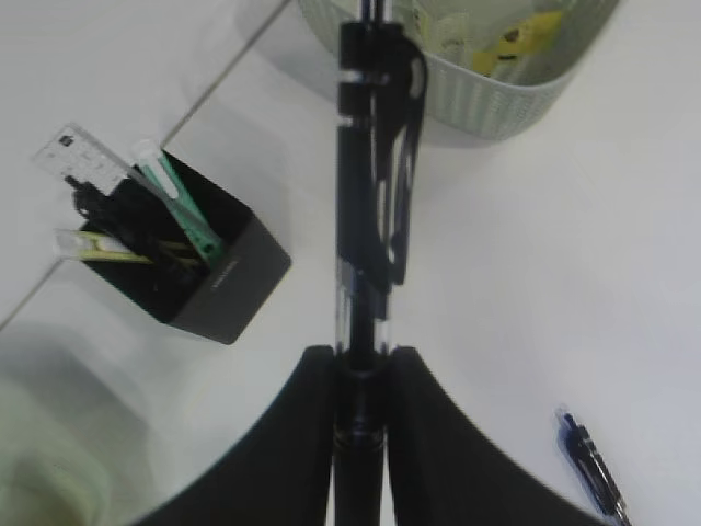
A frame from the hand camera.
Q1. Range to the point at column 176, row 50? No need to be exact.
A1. 44 centimetres

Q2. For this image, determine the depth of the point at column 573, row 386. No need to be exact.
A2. 34 centimetres

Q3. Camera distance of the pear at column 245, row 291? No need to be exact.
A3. I can't tell, because I don't see any pear.

